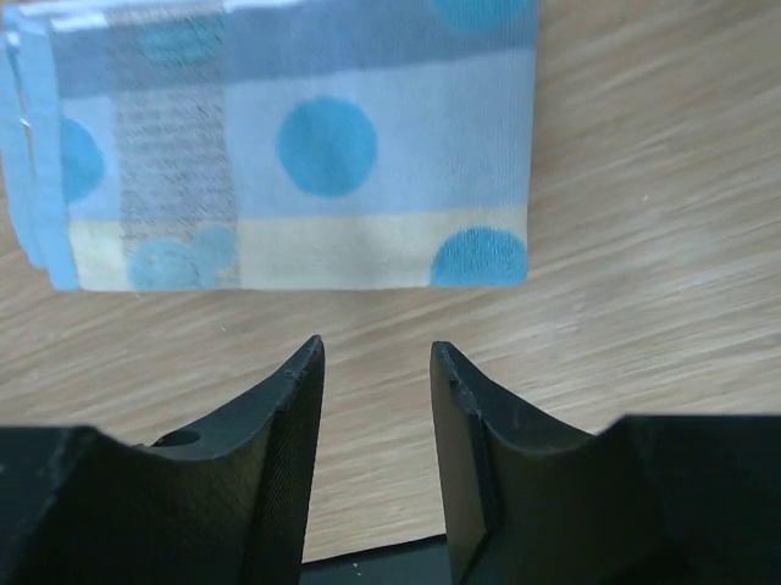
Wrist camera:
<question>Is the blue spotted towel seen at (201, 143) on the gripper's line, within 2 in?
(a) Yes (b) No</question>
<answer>b</answer>
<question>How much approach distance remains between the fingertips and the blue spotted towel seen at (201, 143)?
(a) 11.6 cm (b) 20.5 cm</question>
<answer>a</answer>
